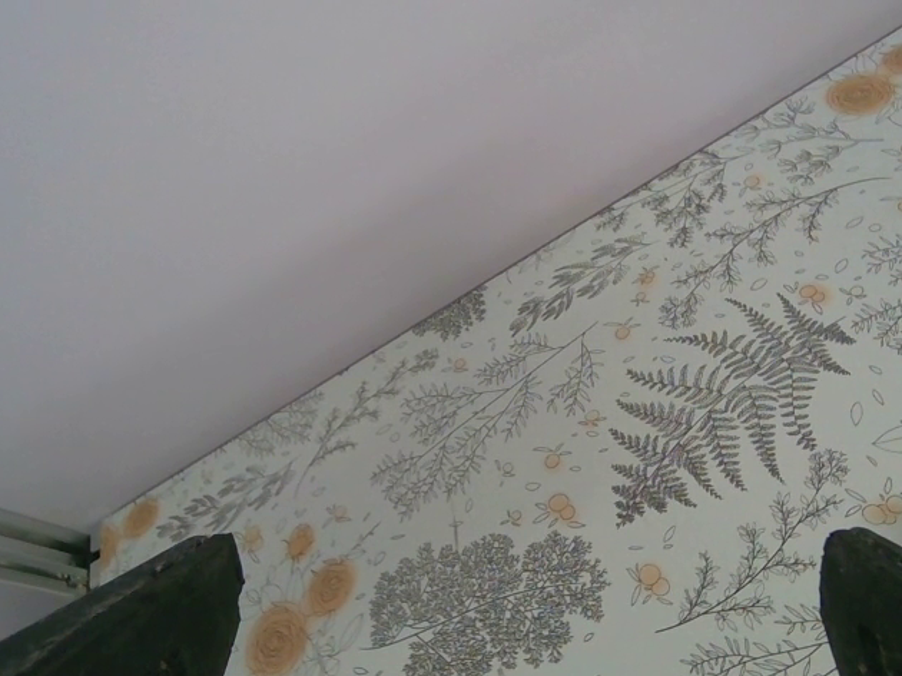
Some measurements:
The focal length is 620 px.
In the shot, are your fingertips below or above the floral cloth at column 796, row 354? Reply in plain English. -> The fingertips appear below the floral cloth at column 796, row 354 in the shot.
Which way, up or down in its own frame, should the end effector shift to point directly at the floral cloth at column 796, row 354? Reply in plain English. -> To aim directly at the floral cloth at column 796, row 354, the end effector must shift, in its own frame, down.
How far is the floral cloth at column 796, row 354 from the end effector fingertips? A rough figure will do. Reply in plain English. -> The straight-line distance between the gripper tips and the floral cloth is 277 millimetres.
